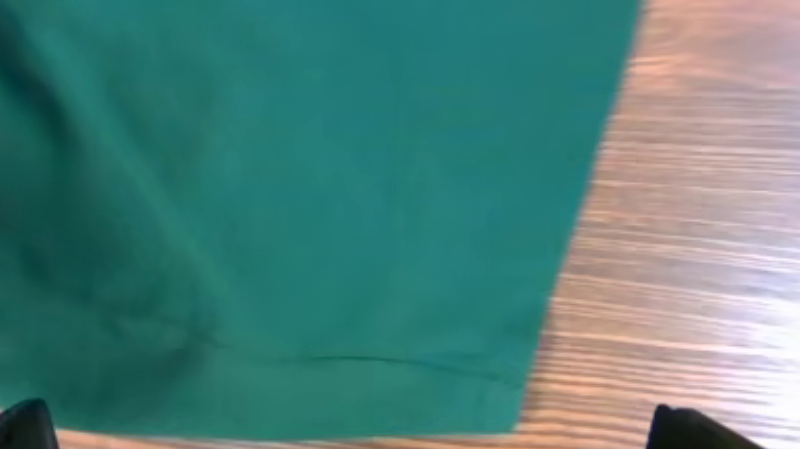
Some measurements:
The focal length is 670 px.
With respect to the gripper, is the green cloth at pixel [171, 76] located on the left or on the right? Use a full sentence.
Answer: To center on the green cloth, the arm must translate left.
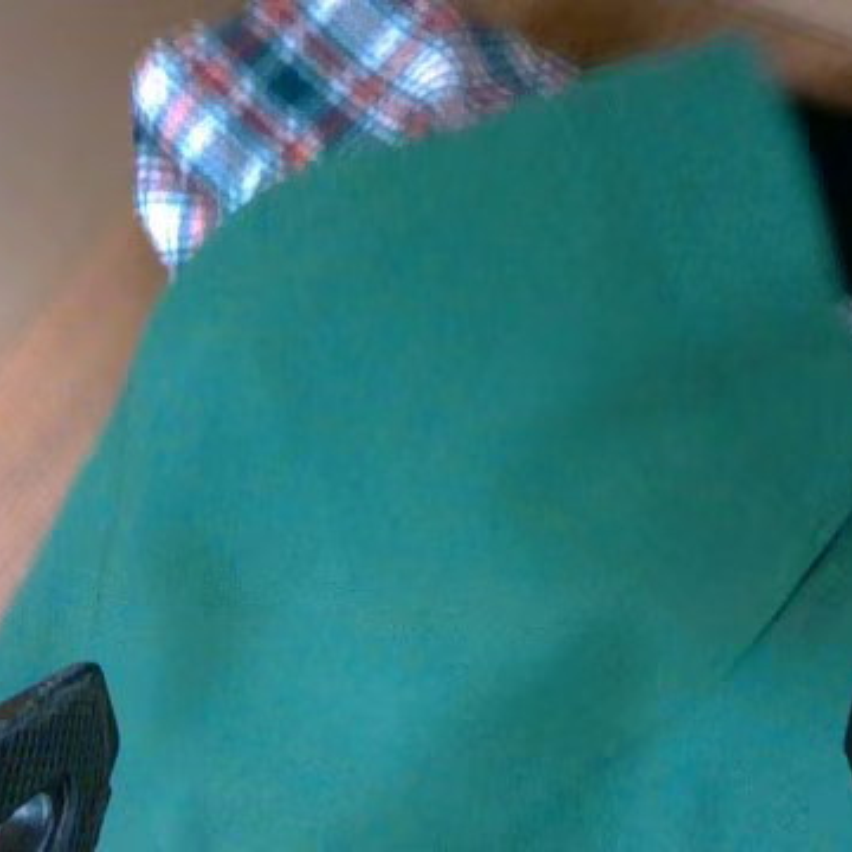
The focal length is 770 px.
With respect to the gripper, is the plaid shirt at pixel [320, 79] located on the left or on the right? Use a full sentence.
Answer: To center on the plaid shirt at pixel [320, 79], the arm must translate left.
